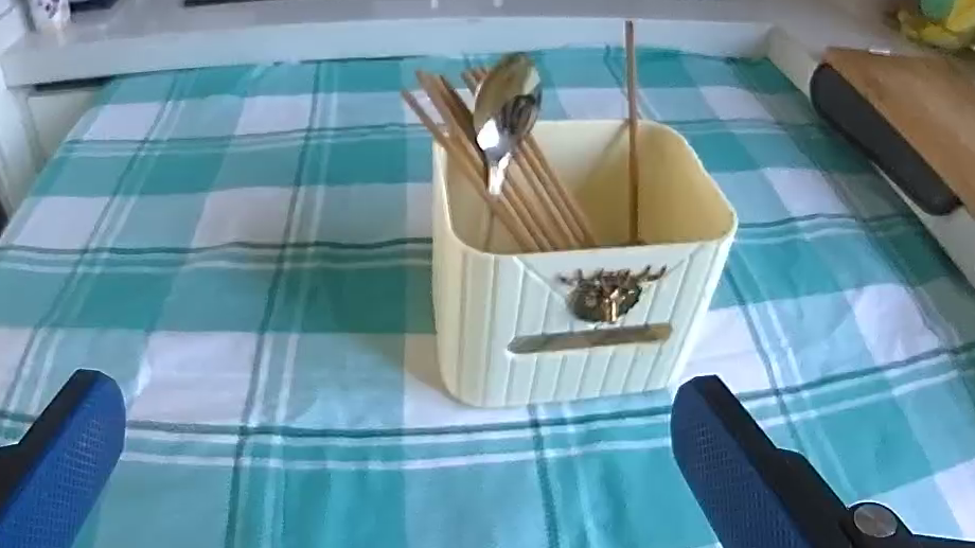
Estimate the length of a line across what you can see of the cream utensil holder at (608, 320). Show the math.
True size ~ 17.4 cm
Edge pixels: (582, 121), (586, 397)
Size in pixels = sqrt((586 - 582)**2 + (397 - 121)**2) = 276 px
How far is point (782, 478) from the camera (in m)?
0.074
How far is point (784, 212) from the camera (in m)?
0.512
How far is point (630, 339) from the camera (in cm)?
34.7
